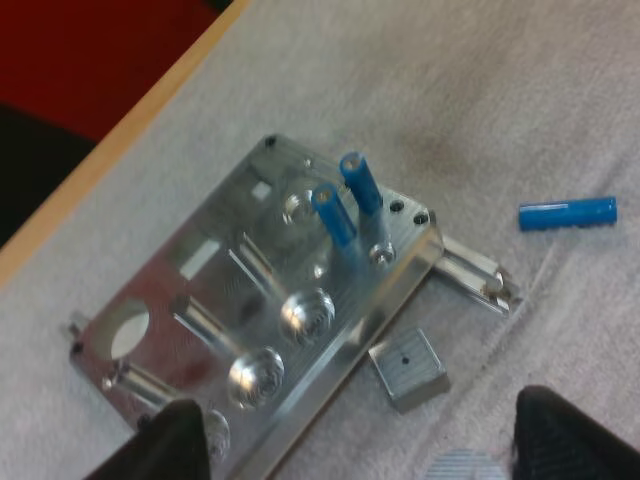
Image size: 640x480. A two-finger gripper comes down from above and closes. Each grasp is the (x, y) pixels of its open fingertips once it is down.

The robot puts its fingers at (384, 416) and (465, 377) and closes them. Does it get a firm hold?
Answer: Yes

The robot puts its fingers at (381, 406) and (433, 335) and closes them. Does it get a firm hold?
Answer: Yes

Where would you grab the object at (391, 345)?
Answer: [[368, 415], [459, 340]]

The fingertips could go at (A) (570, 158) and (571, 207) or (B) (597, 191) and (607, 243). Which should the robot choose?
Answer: B

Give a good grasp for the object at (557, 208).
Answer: [[565, 197], [568, 242]]

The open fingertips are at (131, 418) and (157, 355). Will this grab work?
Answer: Yes

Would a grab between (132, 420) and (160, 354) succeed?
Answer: Yes

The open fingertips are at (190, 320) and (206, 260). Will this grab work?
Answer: No

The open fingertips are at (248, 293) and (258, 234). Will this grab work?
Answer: Yes

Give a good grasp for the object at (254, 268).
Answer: [[232, 281], [274, 245]]

